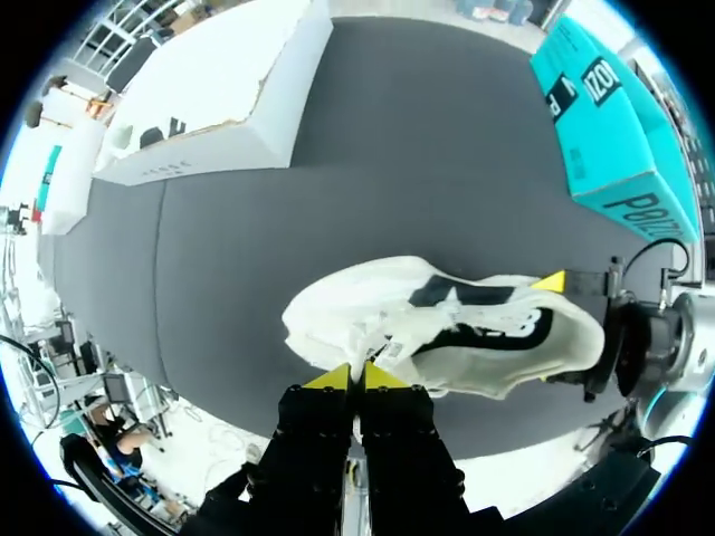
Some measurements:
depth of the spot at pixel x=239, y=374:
10.1 inches
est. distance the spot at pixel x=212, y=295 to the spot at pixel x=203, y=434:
69.5 inches
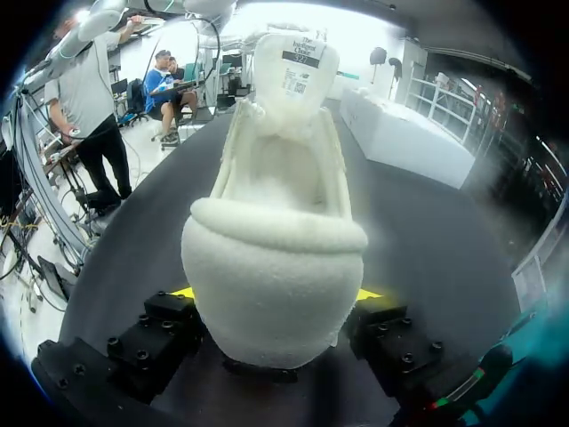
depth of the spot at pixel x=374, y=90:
125.5 inches
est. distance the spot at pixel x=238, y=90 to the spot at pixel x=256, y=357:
133.7 inches
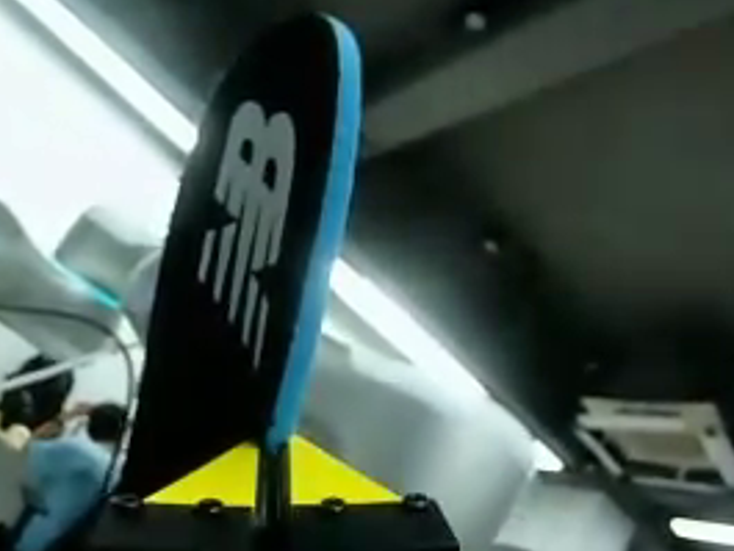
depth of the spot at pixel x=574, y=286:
145.5 inches
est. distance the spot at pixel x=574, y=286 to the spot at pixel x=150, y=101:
110.8 inches
